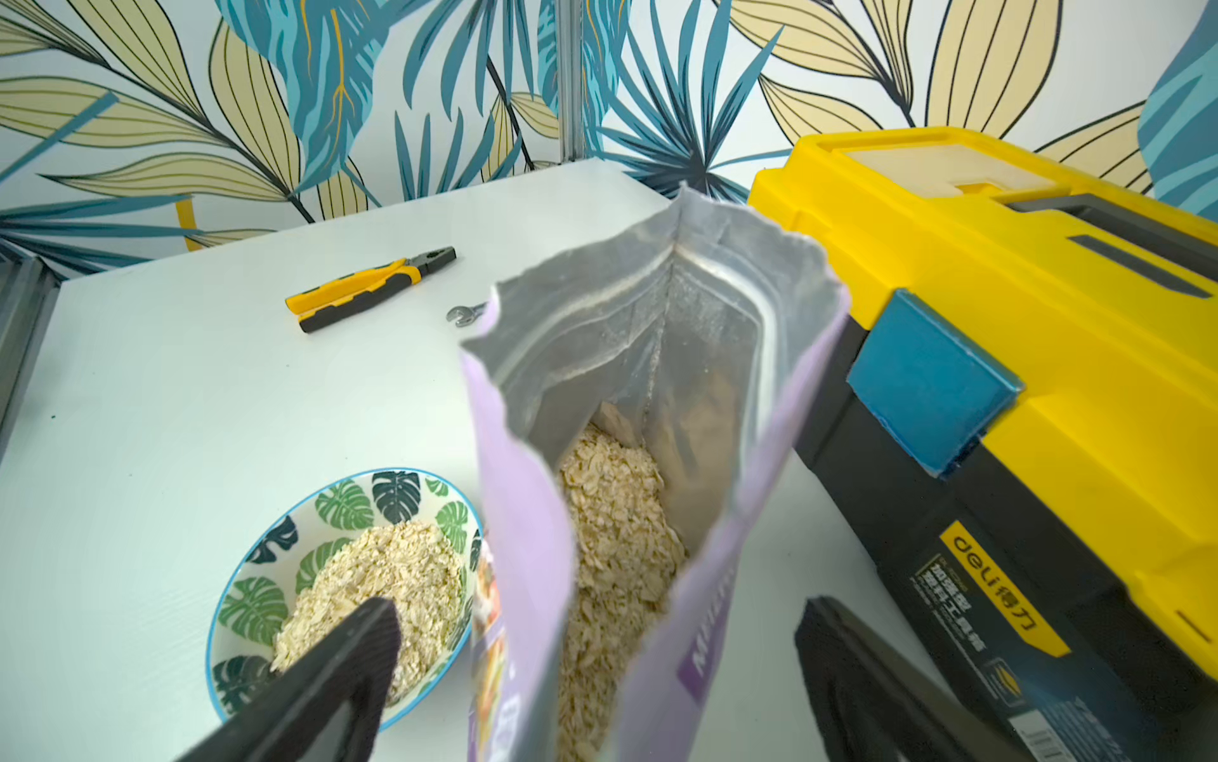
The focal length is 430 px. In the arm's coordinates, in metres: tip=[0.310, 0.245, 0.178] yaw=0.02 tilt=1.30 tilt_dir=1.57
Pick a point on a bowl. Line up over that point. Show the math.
Bowl: at (391, 496)
Spot straight below the gripper: (581, 760)
Gap right in the picture ~ -0.118 m
Gap up in the picture ~ 0.105 m
Picture right, in the arm's axes = (cos(yaw), sin(yaw)) = (cos(0.02), sin(0.02)) = (1.000, 0.020)
Picture up, in the arm's axes = (-sin(yaw), cos(yaw)) = (-0.020, 1.000)
Move = gap right * picture right + gap up * picture up = -0.118 * (1.000, 0.020) + 0.105 * (-0.020, 1.000) = (-0.120, 0.103) m
New position = tip + move = (0.310, 0.245) + (-0.120, 0.103) = (0.190, 0.348) m
Length of the move = sqrt((-0.120)**2 + 0.103**2) = 0.158 m
Lined up to begin with (within 0.02 m)? 0.158 >= 0.02, so no
